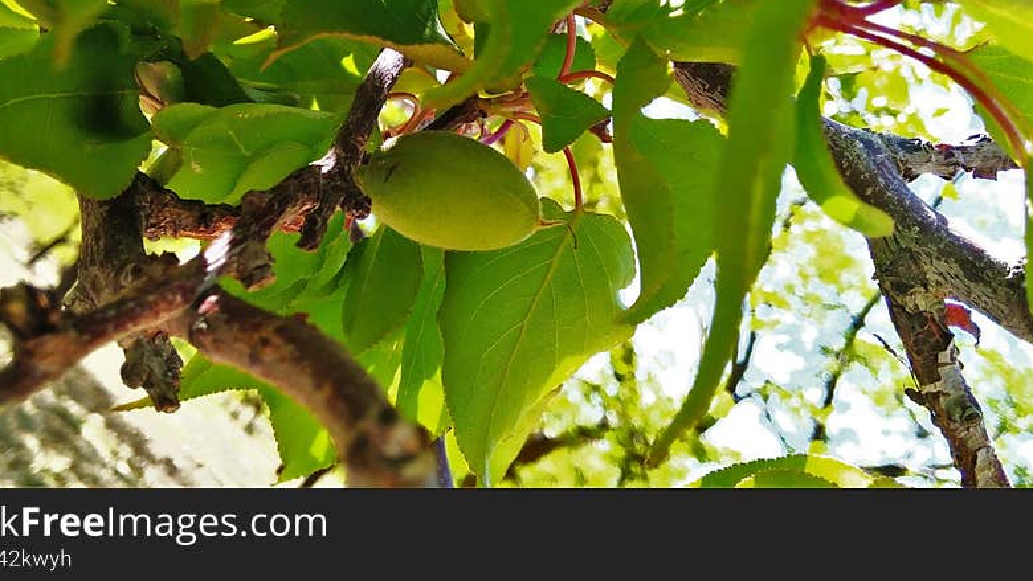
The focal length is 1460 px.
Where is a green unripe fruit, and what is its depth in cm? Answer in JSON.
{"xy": [450, 192], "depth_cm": 26.5}
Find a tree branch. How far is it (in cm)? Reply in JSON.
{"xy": [915, 277], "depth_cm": 35.7}
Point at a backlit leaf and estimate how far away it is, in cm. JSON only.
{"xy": [750, 171], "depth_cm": 16.7}
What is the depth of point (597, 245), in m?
0.312
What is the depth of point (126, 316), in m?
0.186
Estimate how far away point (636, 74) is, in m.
0.253
